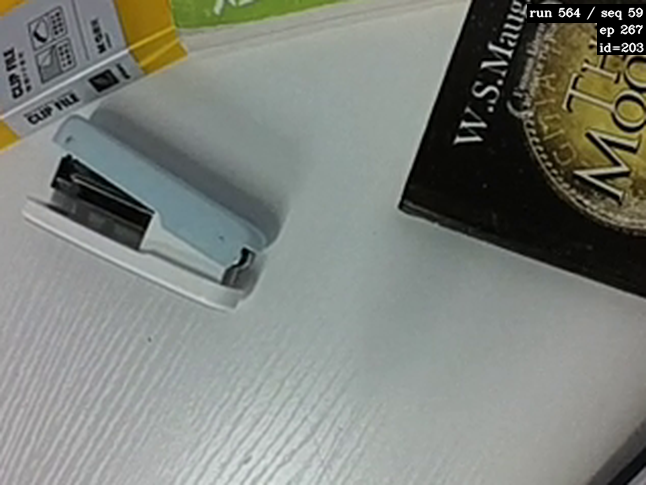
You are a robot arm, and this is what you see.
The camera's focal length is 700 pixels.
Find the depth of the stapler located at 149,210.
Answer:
29.4 cm.
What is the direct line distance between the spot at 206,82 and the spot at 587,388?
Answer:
21.6 cm.
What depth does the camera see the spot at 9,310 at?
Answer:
31.6 cm.
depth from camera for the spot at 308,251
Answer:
29.9 cm.
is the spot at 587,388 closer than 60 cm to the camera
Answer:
Yes.
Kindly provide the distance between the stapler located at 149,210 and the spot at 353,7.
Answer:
12.4 cm.
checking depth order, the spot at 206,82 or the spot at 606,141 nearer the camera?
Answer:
The spot at 606,141.
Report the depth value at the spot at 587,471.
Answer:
27.9 cm.
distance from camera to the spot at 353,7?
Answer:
29.3 cm.
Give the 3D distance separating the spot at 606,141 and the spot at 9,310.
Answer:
28.1 cm.
